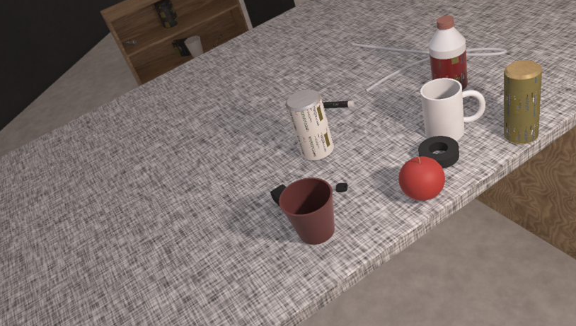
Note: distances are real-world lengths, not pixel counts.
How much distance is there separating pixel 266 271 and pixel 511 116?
1.520 feet

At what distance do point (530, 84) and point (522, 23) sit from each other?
0.449 metres

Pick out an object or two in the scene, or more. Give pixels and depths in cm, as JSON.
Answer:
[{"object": "can", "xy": [521, 101], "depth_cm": 78.1}, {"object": "mug", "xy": [446, 109], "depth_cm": 84.4}]

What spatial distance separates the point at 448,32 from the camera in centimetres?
91.2

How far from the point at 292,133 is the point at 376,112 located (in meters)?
0.176

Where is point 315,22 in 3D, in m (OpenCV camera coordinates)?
(0.078, -0.400, 1.431)

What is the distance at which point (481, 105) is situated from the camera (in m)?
0.860

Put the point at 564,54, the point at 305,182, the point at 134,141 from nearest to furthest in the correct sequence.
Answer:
the point at 305,182, the point at 564,54, the point at 134,141

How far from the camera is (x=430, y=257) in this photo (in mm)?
1820

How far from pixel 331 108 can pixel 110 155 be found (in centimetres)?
52.5

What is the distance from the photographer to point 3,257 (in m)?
0.974

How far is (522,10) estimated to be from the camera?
3.861 ft

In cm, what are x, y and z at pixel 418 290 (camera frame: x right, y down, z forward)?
(44.9, 44.0, 172.5)

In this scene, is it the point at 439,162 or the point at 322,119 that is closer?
the point at 439,162

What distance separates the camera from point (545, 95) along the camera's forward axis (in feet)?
3.013

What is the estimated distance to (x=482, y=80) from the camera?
1004mm

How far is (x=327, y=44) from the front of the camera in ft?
4.283

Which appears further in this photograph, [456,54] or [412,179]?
[456,54]
